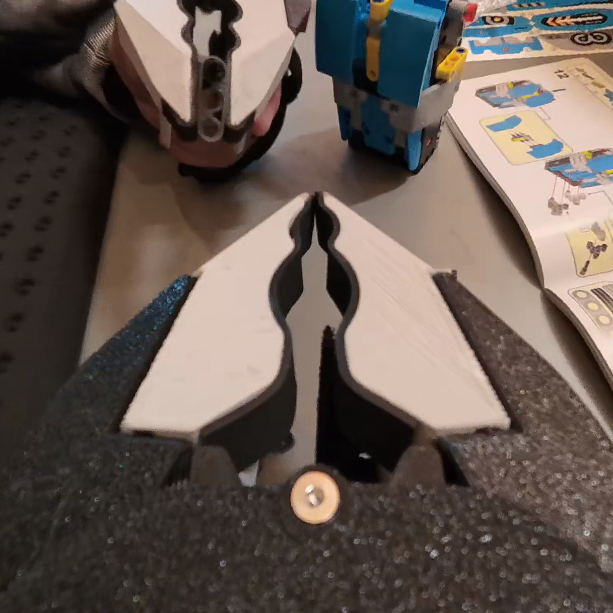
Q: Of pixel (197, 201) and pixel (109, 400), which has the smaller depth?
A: pixel (109, 400)
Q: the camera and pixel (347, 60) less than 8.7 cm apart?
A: no
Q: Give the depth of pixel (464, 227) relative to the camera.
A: 24.0 cm
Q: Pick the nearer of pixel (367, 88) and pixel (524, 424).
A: pixel (524, 424)
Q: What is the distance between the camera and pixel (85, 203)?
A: 26.1 cm
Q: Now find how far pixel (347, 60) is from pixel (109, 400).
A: 19.1 cm
